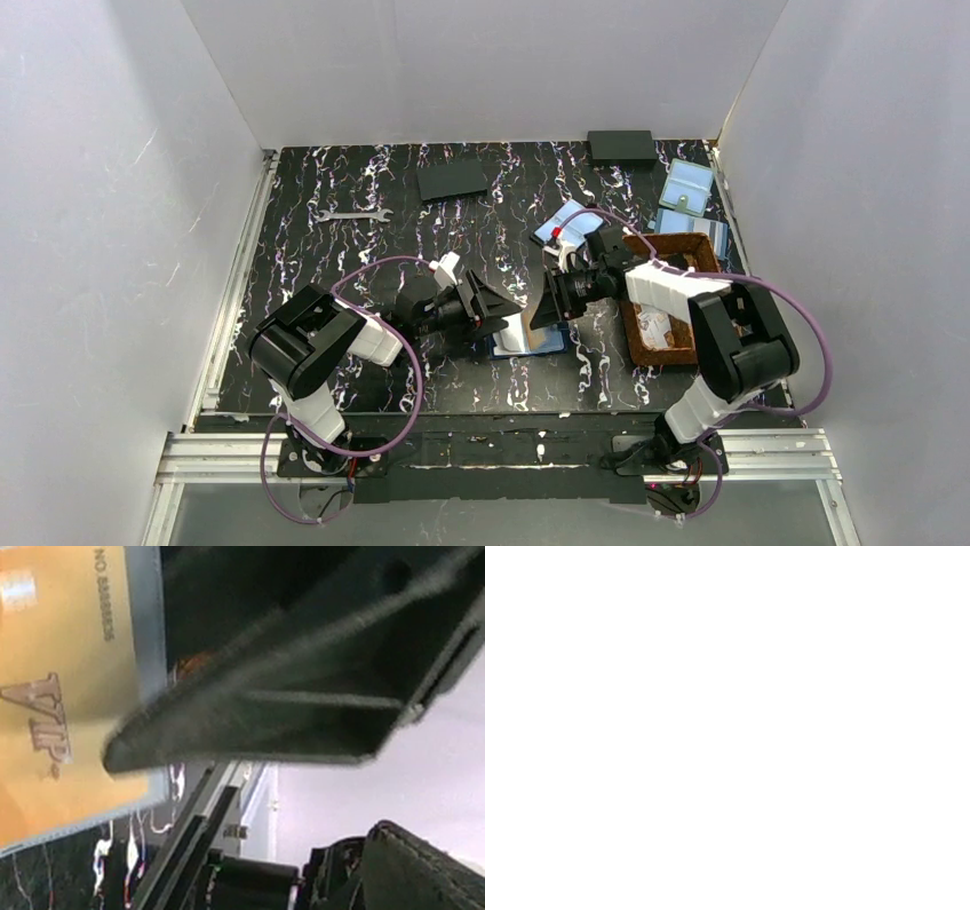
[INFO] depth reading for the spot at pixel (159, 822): 405mm
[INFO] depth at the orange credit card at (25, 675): 188mm
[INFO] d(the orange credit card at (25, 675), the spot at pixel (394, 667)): 96mm
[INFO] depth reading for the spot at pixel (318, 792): 784mm
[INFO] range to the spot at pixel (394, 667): 205mm
